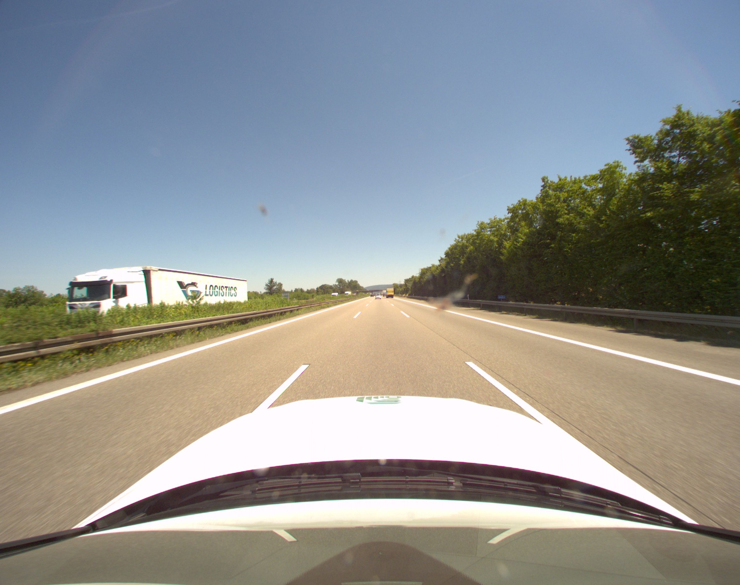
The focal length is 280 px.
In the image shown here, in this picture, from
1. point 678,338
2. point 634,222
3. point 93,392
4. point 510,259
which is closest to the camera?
point 93,392

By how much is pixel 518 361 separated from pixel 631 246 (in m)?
12.6

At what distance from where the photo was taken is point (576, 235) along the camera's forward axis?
56.7 ft

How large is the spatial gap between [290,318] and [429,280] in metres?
52.0

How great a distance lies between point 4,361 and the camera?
4928mm

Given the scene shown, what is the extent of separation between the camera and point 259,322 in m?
14.8

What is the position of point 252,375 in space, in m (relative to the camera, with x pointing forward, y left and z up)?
(5.31, 2.36, -1.60)

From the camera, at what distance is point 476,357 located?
21.3 feet

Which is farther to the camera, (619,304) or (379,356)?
(619,304)

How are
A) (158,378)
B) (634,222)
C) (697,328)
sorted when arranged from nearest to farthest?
1. (158,378)
2. (697,328)
3. (634,222)

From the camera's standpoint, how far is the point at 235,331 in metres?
11.9

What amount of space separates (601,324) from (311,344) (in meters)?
12.9

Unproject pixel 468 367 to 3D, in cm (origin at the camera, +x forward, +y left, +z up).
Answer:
(588, -198, -160)

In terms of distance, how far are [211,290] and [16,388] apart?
22.4 metres

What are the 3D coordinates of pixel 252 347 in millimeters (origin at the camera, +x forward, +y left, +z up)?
(8168, 3632, -1646)

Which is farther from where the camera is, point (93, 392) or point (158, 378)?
point (158, 378)

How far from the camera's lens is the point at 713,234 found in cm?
1023

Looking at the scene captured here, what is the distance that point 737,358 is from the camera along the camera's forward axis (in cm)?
596

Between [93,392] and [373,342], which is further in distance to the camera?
[373,342]

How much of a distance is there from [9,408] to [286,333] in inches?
296

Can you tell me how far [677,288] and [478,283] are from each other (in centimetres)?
2288

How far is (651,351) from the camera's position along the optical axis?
22.2 feet

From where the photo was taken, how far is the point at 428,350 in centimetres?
738
